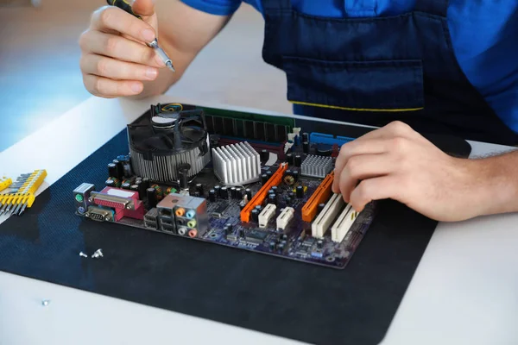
what is distance between the cpu cooler fan located at [168, 142] and the surface at [64, 272]
Answer in cm. Digits only.
20.5
From the camera's point of view, is the surface at [243, 275] or the cpu cooler fan located at [168, 142] farther away?
cpu cooler fan located at [168, 142]
Give an estimate of the distance between the surface at [346, 21] and the motherboard located at [229, 184]. Answer in cm. Digits only.
27.2
I want to know how far the orange expansion slot located at [263, 192] is from the camera. Answer in cm. Digits only.
108.4
Find which of the surface at [346, 21] and the surface at [472, 197] lies farther from the camera.
surface at [346, 21]
What is the distance between the camera and the motherboard located at [229, 184], in cm? Digits only.
111.8
